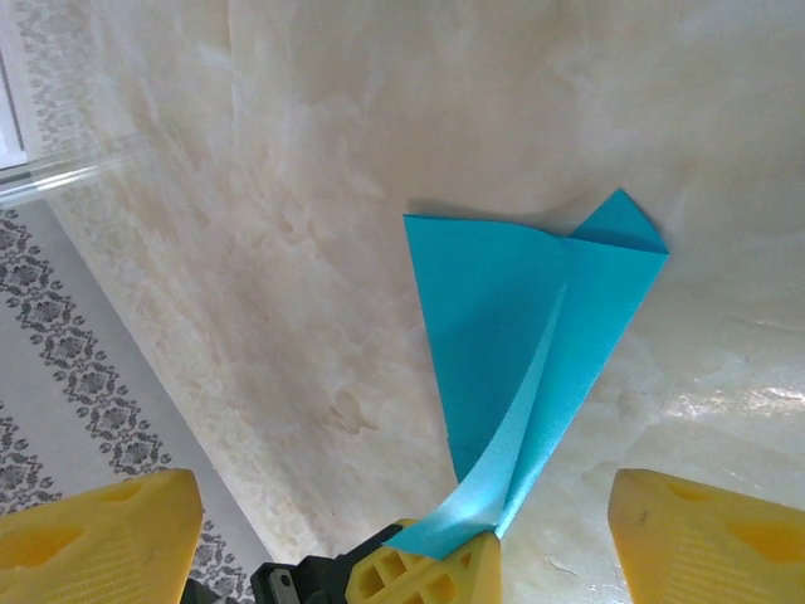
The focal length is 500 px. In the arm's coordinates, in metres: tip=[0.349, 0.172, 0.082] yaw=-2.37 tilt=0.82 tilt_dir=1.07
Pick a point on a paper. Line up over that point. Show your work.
Paper: pixel (530, 308)
Spot straight below the gripper: (589, 327)
Gap right in the picture: about -0.018 m
Gap up in the picture: about -0.004 m
Picture right, in the arm's axes = (cos(yaw), sin(yaw)) = (cos(-2.37), sin(-2.37)) = (-0.717, -0.697)
Picture up, in the arm's axes = (-sin(yaw), cos(yaw)) = (0.697, -0.717)
Move = gap right * picture right + gap up * picture up = -0.018 * (-0.717, -0.697) + (-0.004) * (0.697, -0.717) = (0.010, 0.015) m
Target = tip + move = (0.349, 0.172) + (0.010, 0.015) = (0.359, 0.187) m
Length of the move = sqrt(0.010^2 + 0.015^2) = 0.018 m
Lined up already (within 0.02 m)? 0.018 < 0.02, so yes
